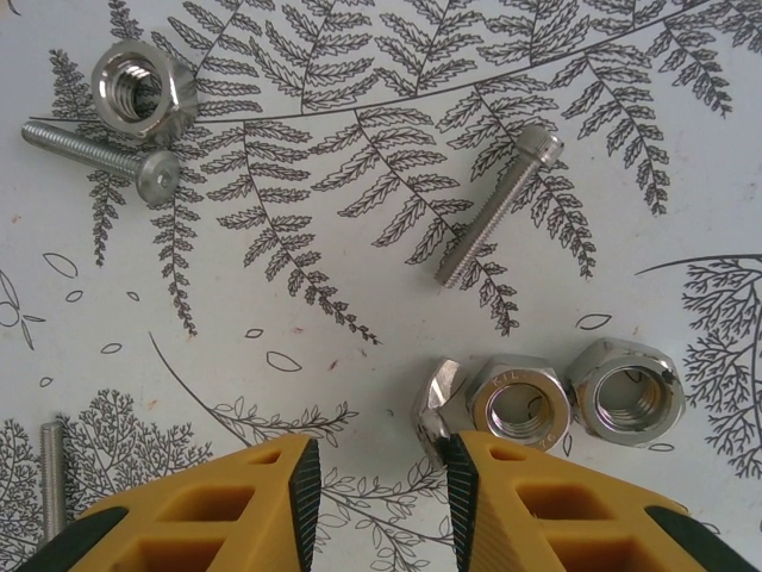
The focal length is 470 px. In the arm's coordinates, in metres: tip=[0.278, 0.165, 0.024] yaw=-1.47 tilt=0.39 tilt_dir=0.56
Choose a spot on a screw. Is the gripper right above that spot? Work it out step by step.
Screw: at (538, 148)
Where the gripper would land: (394, 431)
Offset right in the image ≈ 0.029 m
Offset up in the image ≈ 0.059 m
Image right, in the arm's axes = (cos(yaw), sin(yaw)) = (cos(-1.47), sin(-1.47)) = (0.101, -0.995)
Image up, in the arm's axes = (-sin(yaw), cos(yaw)) = (0.995, 0.101)
Move = offset right × image right + offset up × image up = 0.029 × (0.101, -0.995) + 0.059 × (0.995, 0.101) = (0.062, -0.023) m
Target = tip + move = (0.278, 0.165) + (0.062, -0.023) = (0.340, 0.142) m
Length of the move = √(0.062² + (-0.023)²) = 0.066 m
Lined up (within 0.02 m)? 0.066 ≥ 0.02, so no
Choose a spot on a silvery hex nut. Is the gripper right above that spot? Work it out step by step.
Silvery hex nut: at (625, 381)
Where the gripper would land: (394, 431)
Offset right in the image ≈ 0.047 m
Offset up in the image ≈ 0.014 m
Image right, in the arm's axes = (cos(yaw), sin(yaw)) = (cos(-1.47), sin(-1.47)) = (0.101, -0.995)
Image up, in the arm's axes = (-sin(yaw), cos(yaw)) = (0.995, 0.101)
Move = offset right × image right + offset up × image up = 0.047 × (0.101, -0.995) + 0.014 × (0.995, 0.101) = (0.019, -0.045) m
Target = tip + move = (0.278, 0.165) + (0.019, -0.045) = (0.297, 0.120) m
Length of the move = √(0.019² + (-0.045)²) = 0.049 m
Lined up (within 0.02 m)? 0.049 ≥ 0.02, so no
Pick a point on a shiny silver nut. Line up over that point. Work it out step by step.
Shiny silver nut: at (517, 402)
Where the gripper would land: (394, 431)
Offset right in the image ≈ 0.027 m
Offset up in the image ≈ 0.008 m
Image right, in the arm's axes = (cos(yaw), sin(yaw)) = (cos(-1.47), sin(-1.47)) = (0.101, -0.995)
Image up, in the arm's axes = (-sin(yaw), cos(yaw)) = (0.995, 0.101)
Move = offset right × image right + offset up × image up = 0.027 × (0.101, -0.995) + 0.008 × (0.995, 0.101) = (0.011, -0.026) m
Target = tip + move = (0.278, 0.165) + (0.011, -0.026) = (0.289, 0.139) m
Length of the move = √(0.011² + (-0.026)²) = 0.028 m
Lined up already (within 0.02 m)? 0.028 ≥ 0.02, so no
